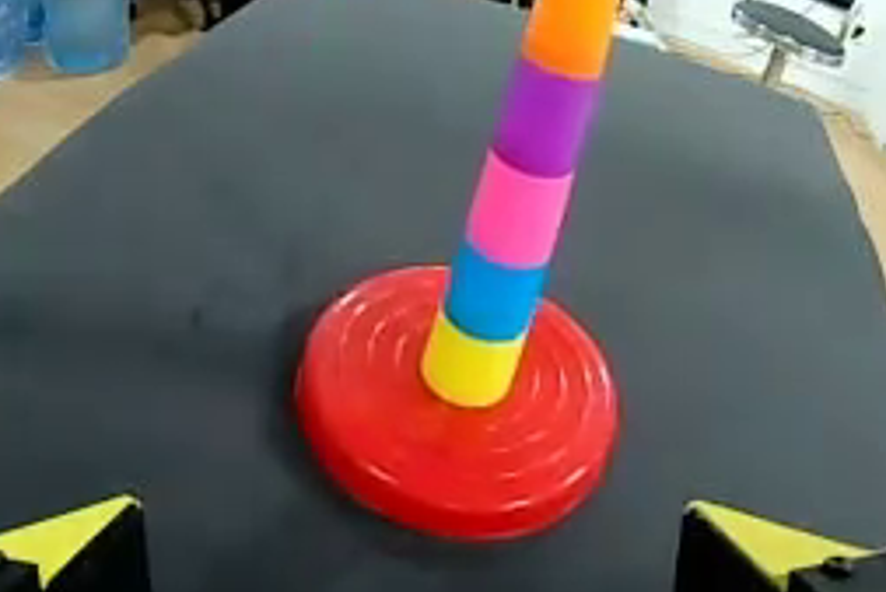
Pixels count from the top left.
1. Could a parallel gripper set to 1.7 centimeters close around the purple cylinder?
no
